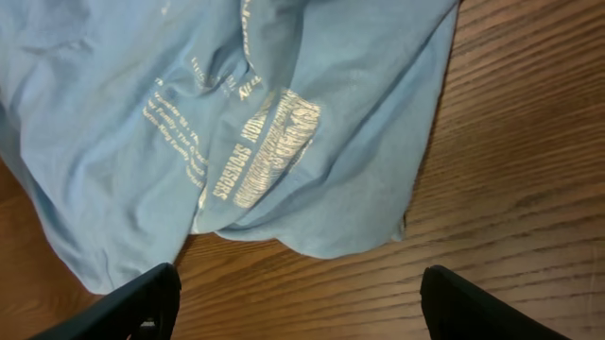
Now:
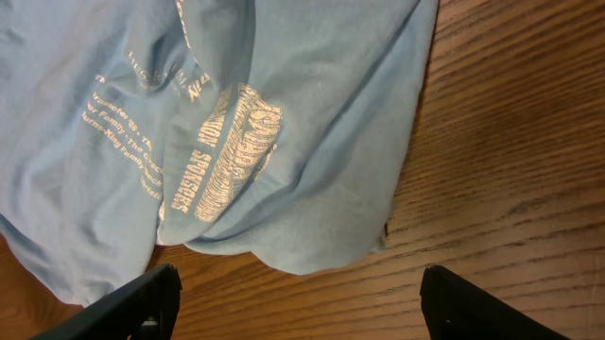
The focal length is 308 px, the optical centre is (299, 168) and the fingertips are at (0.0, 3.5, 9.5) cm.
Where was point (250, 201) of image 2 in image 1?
[283, 191]
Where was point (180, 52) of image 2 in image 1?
[233, 60]
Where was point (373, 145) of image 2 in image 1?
[398, 140]
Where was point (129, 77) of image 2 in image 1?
[186, 80]
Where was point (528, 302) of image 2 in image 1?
[534, 291]
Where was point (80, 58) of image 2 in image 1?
[147, 62]
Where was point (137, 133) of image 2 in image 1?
[187, 128]
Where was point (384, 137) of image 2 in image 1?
[408, 133]
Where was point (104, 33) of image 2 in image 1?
[170, 43]
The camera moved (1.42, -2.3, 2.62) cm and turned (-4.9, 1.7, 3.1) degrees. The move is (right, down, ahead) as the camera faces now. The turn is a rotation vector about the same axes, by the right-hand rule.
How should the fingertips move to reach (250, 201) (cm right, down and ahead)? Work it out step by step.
Match in image 1: (283, 191)
Lens distortion: small
With the camera's turn undone = (283, 191) rotated by (4.9, -1.7, -3.1) degrees = (274, 166)
Shift in y = 166 - 201 = -35 px
Pixels from centre = 166 - 168 = -2 px
Depth = (focal length * move down - pixels from centre * move ahead) / shift = (308 * (-2.3) - (-2) * 2.62) / (-35) = (-708.4 - (-5.24)) / (-35) = -703.16 / (-35) = 20.1 cm
Right of the camera = (x - centre x) * depth / focal length = (250 - 299) * 20.1 / 308 = -3.2 cm
Down from the camera = (y - centre y) * depth / focal length = (201 - 168) * 20.1 / 308 = 2.2 cm
Offset = (right, down, depth) - fingertips = (-3.2, 2.2, 20.1) - (0.0, 3.5, 9.5) = (-3.2, -1.3, 10.6) cm
Between the fingers? no
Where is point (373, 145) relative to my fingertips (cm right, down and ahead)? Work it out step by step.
Match in image 1: (398, 140)
Lens distortion: small
With the camera's turn undone = (398, 140) rotated by (4.9, -1.7, -3.1) degrees = (387, 108)
Shift in y = 108 - 145 = -37 px
Pixels from centre = 108 - 168 = -60 px
Depth = (focal length * move down - pixels from centre * move ahead) / shift = (308 * (-2.3) - (-60) * 2.62) / (-37) = (-708.4 - (-157.2)) / (-37) = -551.2 / (-37) = 14.9 cm
Right of the camera = (x - centre x) * depth / focal length = (373 - 299) * 14.9 / 308 = 3.6 cm
Down from the camera = (y - centre y) * depth / focal length = (145 - 168) * 14.9 / 308 = -1.1 cm
Offset = (right, down, depth) - fingertips = (3.6, -1.1, 14.9) - (0.0, 3.5, 9.5) = (3.6, -4.6, 5.4) cm
Between the fingers? no
